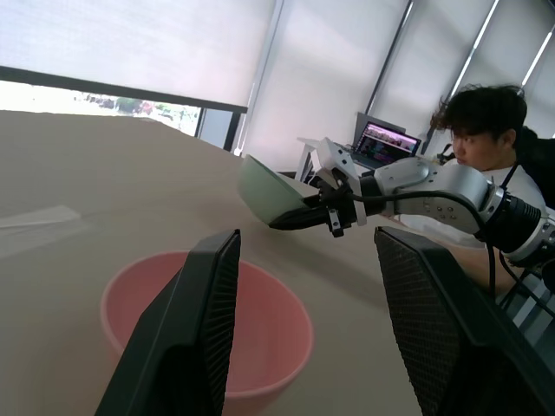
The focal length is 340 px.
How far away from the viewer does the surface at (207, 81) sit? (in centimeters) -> 123.1
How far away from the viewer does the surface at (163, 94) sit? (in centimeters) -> 107.4
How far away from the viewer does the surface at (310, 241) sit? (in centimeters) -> 50.5
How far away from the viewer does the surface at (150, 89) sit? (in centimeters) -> 102.8
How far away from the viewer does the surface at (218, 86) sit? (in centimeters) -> 129.6
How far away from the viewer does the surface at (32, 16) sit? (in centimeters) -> 73.9
